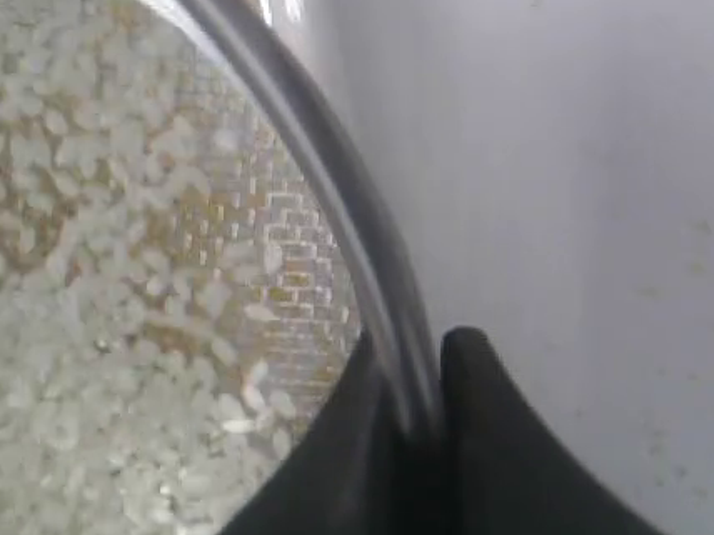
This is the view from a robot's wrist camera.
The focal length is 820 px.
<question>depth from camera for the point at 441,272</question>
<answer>7.5in or so.</answer>
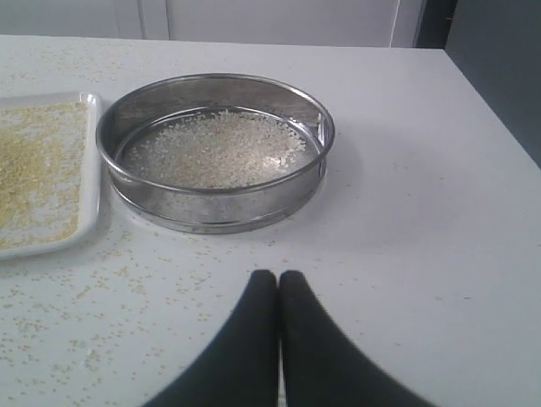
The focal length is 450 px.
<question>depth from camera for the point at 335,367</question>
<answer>2.9in or so.</answer>
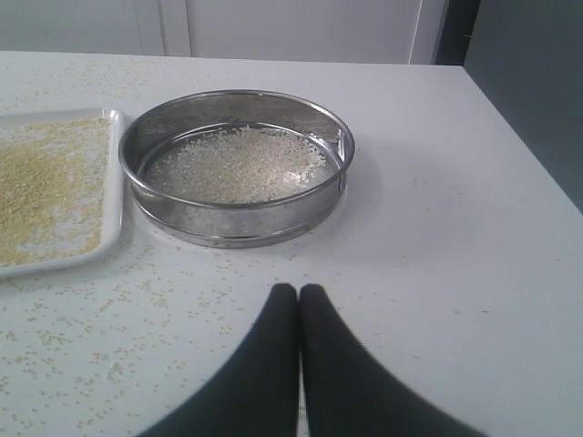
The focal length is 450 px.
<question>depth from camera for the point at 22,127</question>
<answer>19.1in or so.</answer>
